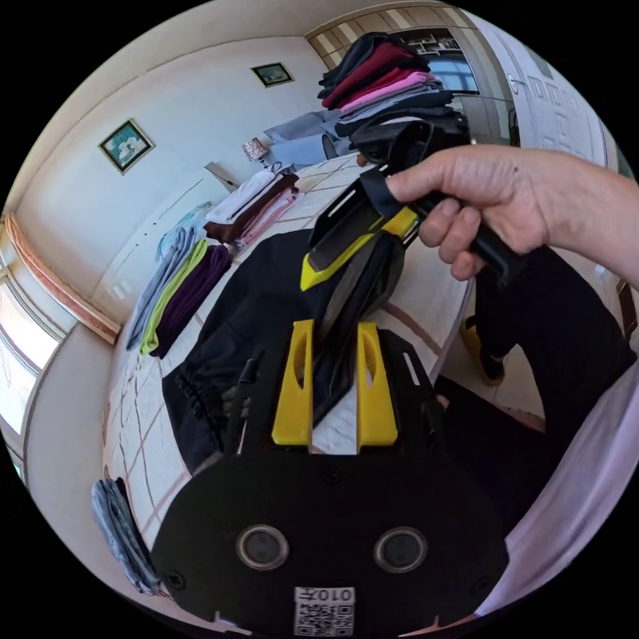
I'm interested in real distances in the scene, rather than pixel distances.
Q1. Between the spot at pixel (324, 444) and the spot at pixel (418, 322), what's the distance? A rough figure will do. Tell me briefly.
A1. approx 10 inches

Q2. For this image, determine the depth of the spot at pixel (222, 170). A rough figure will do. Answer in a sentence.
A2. The camera is 89 inches from the spot at pixel (222, 170).

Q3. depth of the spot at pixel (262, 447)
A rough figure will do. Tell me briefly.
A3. Depth: 2 inches.

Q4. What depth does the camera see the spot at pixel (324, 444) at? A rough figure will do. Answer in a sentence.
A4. It's roughly 10 inches from the lens.

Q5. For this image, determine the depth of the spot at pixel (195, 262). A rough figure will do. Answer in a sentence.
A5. The depth is 25 inches.

